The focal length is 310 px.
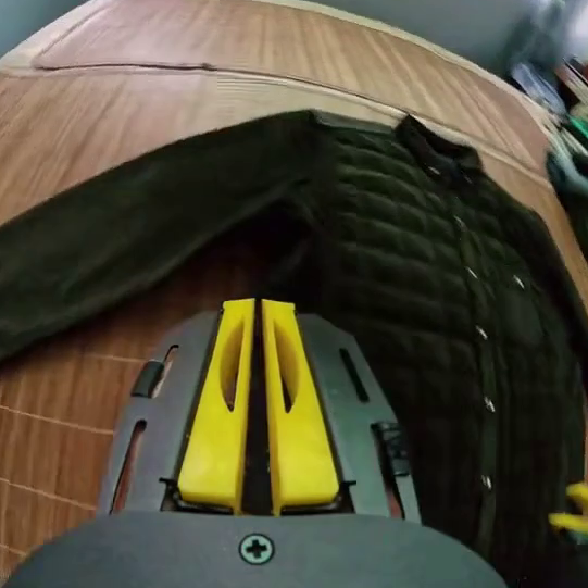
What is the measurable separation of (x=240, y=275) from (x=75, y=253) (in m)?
0.17

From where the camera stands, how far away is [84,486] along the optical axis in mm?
179

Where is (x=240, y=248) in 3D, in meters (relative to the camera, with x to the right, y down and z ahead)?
(-0.055, -0.048, 0.315)

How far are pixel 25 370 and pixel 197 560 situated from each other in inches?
11.01

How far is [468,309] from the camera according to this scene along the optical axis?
1.158 feet

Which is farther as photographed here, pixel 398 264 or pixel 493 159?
pixel 493 159

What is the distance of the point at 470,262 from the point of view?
393 mm

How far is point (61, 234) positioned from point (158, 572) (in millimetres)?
330

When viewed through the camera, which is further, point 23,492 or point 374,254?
point 374,254

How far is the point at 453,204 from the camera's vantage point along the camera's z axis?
43.6 cm

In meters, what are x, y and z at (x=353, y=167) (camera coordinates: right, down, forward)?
(0.084, -0.172, 0.398)

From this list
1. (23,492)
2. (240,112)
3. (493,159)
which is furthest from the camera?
(493,159)

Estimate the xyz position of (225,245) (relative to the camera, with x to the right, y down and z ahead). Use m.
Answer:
(-0.071, -0.052, 0.312)

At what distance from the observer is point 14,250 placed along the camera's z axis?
232mm

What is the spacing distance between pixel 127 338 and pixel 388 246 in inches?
11.81

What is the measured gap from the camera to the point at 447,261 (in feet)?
1.24

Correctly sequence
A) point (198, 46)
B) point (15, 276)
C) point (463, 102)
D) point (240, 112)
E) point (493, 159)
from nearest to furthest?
point (15, 276) → point (240, 112) → point (198, 46) → point (493, 159) → point (463, 102)

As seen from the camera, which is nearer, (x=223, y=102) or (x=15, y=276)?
(x=15, y=276)

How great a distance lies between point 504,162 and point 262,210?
2.143 ft

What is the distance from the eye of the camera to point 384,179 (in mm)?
405

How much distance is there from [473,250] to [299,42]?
0.62 metres

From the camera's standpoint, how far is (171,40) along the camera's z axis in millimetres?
492

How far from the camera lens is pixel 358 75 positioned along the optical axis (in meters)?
0.58
